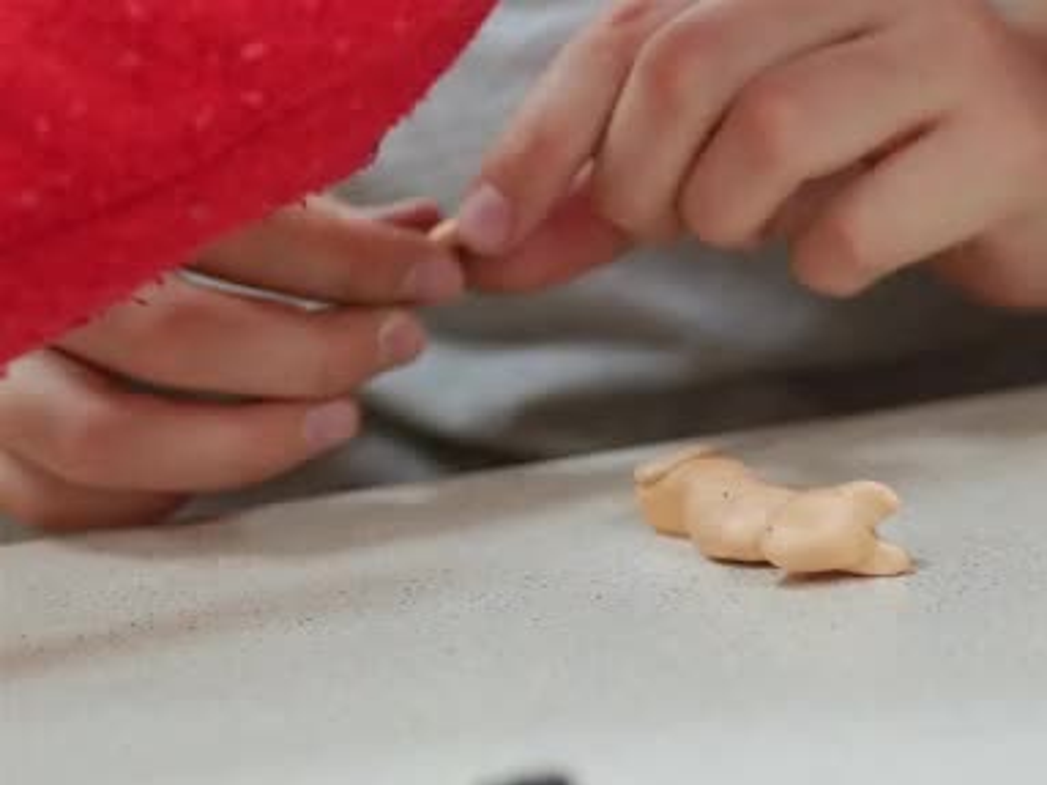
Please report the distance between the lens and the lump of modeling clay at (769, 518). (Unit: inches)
19.9 in from the camera.
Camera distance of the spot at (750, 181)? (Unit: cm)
It's about 57.5 cm away.
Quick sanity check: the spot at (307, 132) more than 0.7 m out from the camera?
No.
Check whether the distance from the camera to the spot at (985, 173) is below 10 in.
No.
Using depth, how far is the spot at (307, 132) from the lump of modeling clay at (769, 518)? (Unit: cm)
9.8 cm or so.
